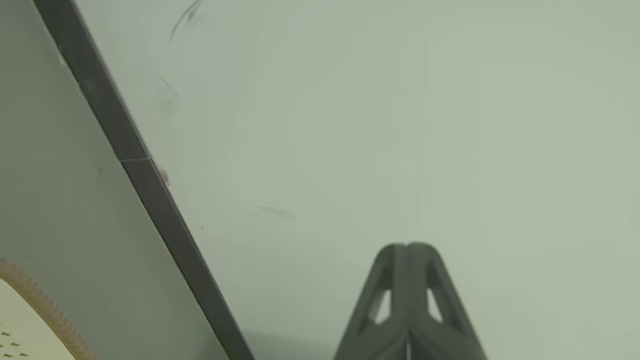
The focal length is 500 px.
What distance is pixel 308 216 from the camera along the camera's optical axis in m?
0.68

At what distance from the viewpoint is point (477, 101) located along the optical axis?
530 millimetres

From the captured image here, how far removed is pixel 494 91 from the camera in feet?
1.70

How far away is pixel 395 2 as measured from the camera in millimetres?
500

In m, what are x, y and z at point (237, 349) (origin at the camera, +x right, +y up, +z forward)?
(-0.136, -0.289, 0.877)

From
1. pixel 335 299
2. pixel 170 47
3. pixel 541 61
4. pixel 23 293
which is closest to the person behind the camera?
pixel 23 293

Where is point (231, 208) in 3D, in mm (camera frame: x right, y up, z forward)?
(-117, -39, 709)

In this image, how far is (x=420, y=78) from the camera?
0.53 m

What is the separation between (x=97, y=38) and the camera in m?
0.62

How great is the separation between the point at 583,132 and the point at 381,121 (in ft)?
0.76

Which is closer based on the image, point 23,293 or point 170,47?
point 23,293

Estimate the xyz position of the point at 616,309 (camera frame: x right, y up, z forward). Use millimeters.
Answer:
(413, -184, 630)

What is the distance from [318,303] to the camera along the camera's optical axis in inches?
30.27

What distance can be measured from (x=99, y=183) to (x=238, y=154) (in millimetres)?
174

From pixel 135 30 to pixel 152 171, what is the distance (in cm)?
19.0

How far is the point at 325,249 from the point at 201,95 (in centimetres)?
26.0

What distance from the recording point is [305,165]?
2.094 ft

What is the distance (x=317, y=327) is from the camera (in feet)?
2.62

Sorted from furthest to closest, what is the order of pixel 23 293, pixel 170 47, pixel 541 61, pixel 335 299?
1. pixel 335 299
2. pixel 170 47
3. pixel 541 61
4. pixel 23 293

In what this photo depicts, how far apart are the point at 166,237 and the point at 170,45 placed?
29.4 centimetres

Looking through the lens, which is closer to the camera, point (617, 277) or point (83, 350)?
point (83, 350)

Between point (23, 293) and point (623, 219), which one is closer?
point (23, 293)

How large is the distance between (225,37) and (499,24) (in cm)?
29.6
